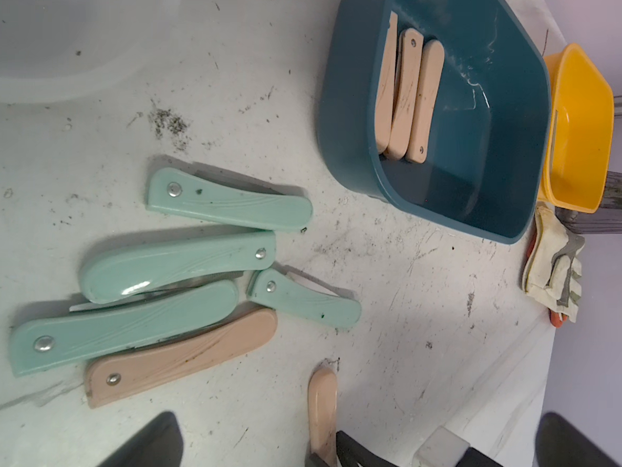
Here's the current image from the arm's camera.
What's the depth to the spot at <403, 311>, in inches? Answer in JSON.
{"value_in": 12.8}
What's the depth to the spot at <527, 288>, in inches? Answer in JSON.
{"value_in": 18.4}
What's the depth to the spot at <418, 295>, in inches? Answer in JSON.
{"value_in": 13.2}
